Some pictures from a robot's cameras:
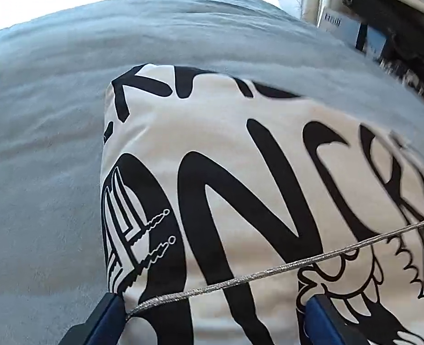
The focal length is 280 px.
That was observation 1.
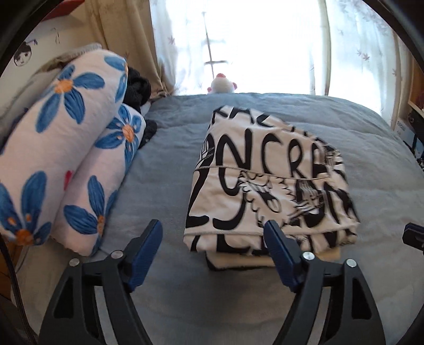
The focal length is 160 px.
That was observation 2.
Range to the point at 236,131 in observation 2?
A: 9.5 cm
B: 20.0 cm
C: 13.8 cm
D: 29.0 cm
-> D
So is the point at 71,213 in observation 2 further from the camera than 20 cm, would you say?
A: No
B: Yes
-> B
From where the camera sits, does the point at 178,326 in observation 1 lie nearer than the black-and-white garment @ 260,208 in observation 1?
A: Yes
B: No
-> A
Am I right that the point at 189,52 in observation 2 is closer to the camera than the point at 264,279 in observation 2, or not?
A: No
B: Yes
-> A
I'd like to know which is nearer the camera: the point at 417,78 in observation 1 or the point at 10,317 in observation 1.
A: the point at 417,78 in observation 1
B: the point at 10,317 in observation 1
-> B
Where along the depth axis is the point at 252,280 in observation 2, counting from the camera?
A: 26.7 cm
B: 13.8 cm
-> A
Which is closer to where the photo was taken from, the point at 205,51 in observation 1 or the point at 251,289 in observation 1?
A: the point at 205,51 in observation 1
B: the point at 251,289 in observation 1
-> B
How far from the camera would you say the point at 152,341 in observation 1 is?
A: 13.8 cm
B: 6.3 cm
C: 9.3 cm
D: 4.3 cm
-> C
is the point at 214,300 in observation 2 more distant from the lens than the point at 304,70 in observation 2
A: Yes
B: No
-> B
